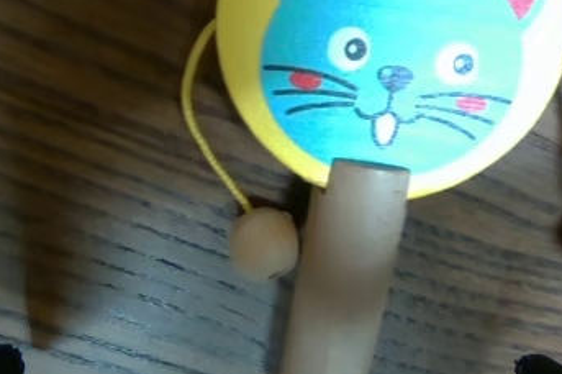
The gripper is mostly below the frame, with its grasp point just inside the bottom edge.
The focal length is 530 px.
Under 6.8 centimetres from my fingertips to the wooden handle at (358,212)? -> Yes
